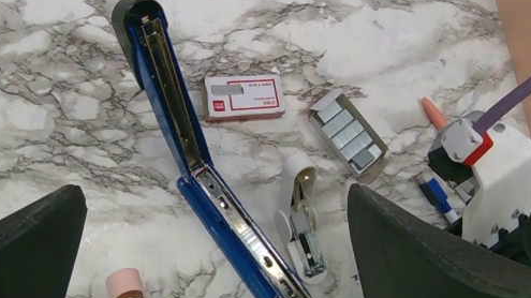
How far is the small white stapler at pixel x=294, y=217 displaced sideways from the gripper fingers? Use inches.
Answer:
right 2.1 inches
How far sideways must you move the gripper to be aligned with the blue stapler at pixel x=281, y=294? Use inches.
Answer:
right 1.6 inches
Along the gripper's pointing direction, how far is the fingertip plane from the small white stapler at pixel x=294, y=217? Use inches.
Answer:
4.3 inches
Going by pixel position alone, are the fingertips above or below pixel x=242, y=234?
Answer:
above
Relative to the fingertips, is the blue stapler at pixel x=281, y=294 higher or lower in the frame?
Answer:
lower
